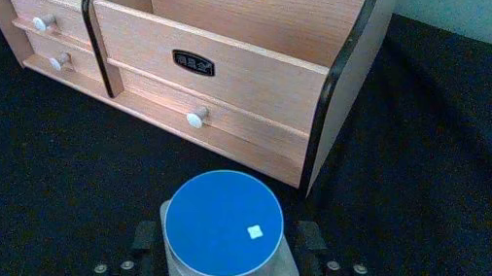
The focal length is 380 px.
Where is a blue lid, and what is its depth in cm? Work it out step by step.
Pixel: (224, 224)
Edges: (165, 224), (283, 224)
Apparent size = 283 - 165 = 118 px
Real size ≈ 4.4 cm
Distance = focal length × real size / apparent size = 380 × 4.4 / 118 = 14.2 cm
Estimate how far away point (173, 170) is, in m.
0.261
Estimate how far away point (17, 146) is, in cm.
28.5
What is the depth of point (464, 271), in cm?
20.3
